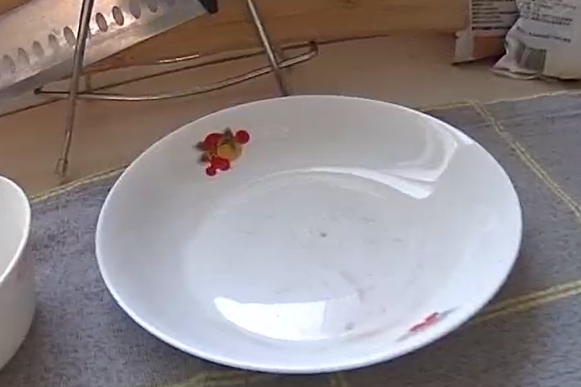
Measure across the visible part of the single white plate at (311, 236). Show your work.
Physical size ≈ 17.5 cm
Edges: (96, 234), (522, 234)
Size in pixels = 522 − 96 = 426 px
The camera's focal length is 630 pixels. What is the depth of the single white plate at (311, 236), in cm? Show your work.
Depth = focal length × physical size ÷ size in pixels = 630 × 17.5 ÷ 426 = 25.9 cm
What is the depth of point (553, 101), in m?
0.382
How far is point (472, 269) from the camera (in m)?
0.243
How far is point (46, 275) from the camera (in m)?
0.277
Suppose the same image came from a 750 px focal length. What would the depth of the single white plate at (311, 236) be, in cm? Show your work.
Depth = focal length × physical size ÷ size in pixels = 750 × 17.5 ÷ 426 = 30.8 cm
